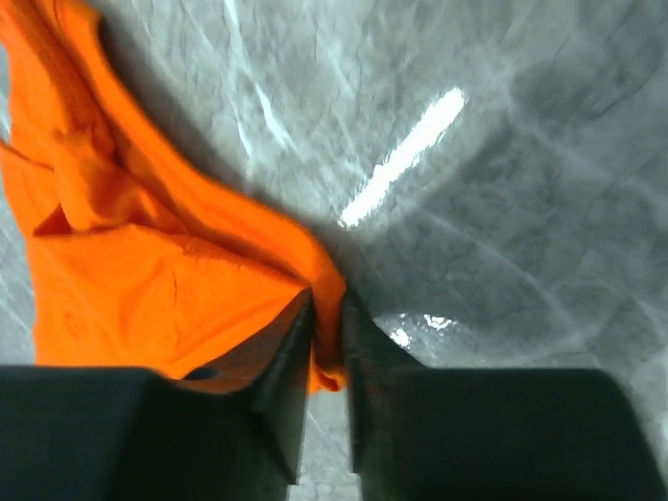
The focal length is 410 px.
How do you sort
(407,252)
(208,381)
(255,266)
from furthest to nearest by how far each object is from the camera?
(255,266) > (407,252) > (208,381)

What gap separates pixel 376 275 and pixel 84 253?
0.145 metres

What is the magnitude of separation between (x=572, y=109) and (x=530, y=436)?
0.261ft

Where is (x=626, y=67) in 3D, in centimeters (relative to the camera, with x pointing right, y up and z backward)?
(5.5, 3.5, -7.9)

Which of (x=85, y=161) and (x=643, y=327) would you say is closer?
(x=643, y=327)

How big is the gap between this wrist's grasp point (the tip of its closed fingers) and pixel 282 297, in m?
0.018

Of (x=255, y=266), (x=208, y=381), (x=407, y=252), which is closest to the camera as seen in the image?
(x=208, y=381)

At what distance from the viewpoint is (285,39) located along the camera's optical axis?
11.5 centimetres

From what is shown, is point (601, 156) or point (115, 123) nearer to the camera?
point (601, 156)

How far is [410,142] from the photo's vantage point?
0.110 m

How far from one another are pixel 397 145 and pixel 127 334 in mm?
180

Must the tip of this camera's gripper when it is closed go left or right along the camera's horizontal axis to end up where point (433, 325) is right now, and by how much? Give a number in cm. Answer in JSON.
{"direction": "right", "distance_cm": 3.5}

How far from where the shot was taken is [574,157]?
91 millimetres

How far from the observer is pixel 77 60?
0.159 meters

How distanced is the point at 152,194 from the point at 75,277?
7.2cm

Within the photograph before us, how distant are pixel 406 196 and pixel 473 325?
0.149ft

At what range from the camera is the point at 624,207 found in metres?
0.090

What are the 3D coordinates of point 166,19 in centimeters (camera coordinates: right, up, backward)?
(-5.8, 7.6, -13.5)

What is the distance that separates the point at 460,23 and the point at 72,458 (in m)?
0.100

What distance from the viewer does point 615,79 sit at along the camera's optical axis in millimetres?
81

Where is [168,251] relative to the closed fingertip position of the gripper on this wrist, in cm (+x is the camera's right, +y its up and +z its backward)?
(-6.8, 1.7, -2.2)

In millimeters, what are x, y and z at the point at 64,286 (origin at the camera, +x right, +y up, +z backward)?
(-152, -21, -221)

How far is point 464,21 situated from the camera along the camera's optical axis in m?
0.090

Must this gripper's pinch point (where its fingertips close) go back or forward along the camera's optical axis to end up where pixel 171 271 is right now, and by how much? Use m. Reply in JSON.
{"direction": "forward", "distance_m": 0.027}

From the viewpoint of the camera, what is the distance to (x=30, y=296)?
0.381m

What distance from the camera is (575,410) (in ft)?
0.103

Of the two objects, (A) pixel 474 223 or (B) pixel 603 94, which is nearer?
(B) pixel 603 94
